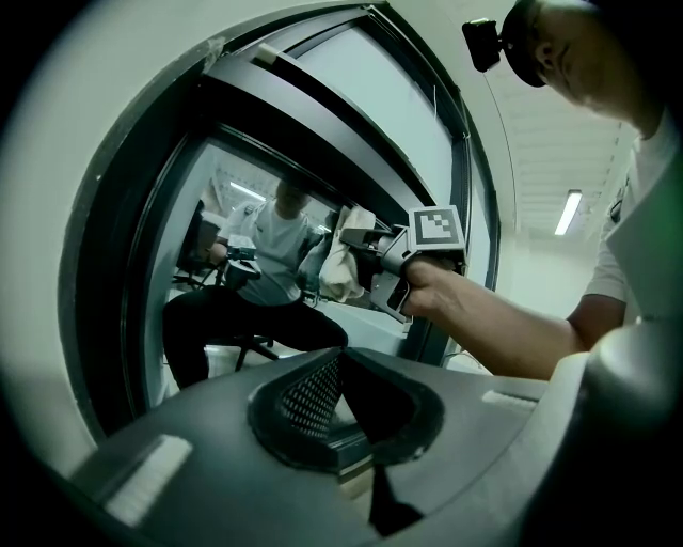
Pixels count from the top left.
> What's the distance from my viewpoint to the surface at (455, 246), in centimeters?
Somewhere near 16.3 cm.
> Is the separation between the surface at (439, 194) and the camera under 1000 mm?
Yes.
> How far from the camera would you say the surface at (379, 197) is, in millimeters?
The camera is 305 mm from the surface at (379, 197).
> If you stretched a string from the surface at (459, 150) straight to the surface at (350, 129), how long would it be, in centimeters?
Somewhere around 91.1 cm.
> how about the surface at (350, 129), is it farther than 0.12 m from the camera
Yes.
